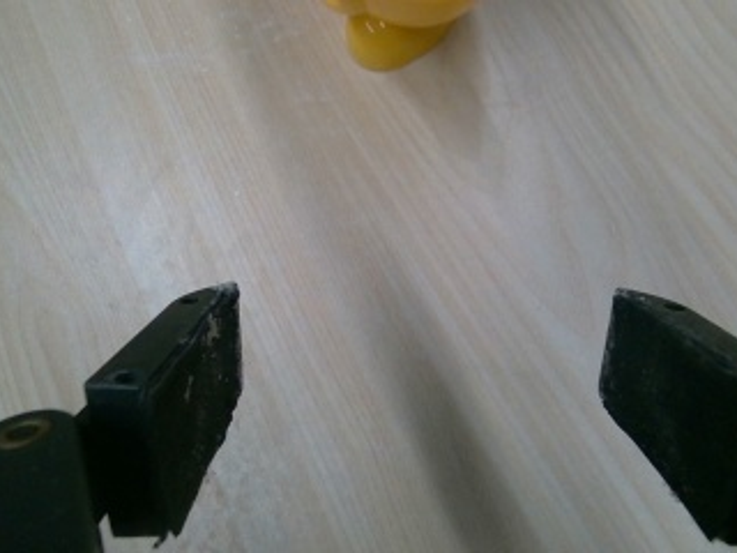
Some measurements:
[INFO] closer: the spot at pixel <657, 123> or the spot at pixel <705, 326>: the spot at pixel <705, 326>
[INFO] the spot at pixel <590, 457> distance to camera: 163mm
[INFO] dist the spot at pixel <705, 326> to the spot at pixel <632, 323>: 12mm
[INFO] the spot at pixel <620, 229>–the spot at pixel <664, 141> distance: 37mm
[INFO] d(the spot at pixel <657, 123>, the spot at pixel <590, 457>): 120mm
[INFO] farther of the spot at pixel <646, 24> and the spot at pixel <632, 323>: the spot at pixel <646, 24>
[INFO] camera-to-spot at pixel <664, 141> distance: 177mm
[INFO] the spot at pixel <620, 229> depth: 173mm
